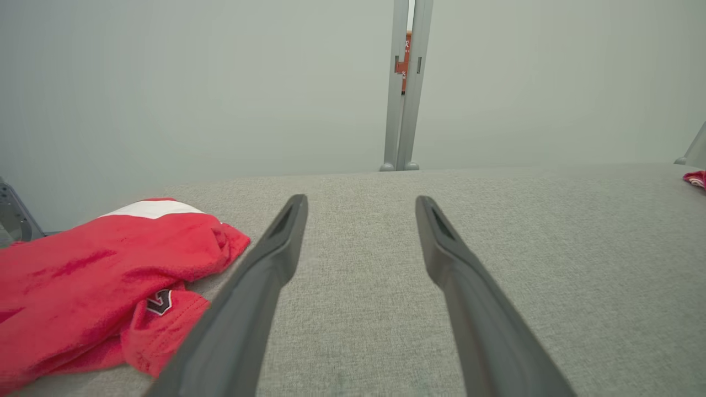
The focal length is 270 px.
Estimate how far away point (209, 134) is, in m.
0.634
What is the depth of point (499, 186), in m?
0.363
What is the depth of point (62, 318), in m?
0.150
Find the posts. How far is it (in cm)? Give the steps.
Pixel: (405, 110)
Edges: (388, 84), (422, 87)
Apparent size = √((422 - 388)² + (87 - 84)²) = 34 px
True size ≈ 8.1 cm
Depth = focal length · true size / apparent size = 270 · 8.1 / 34 = 64.3 cm
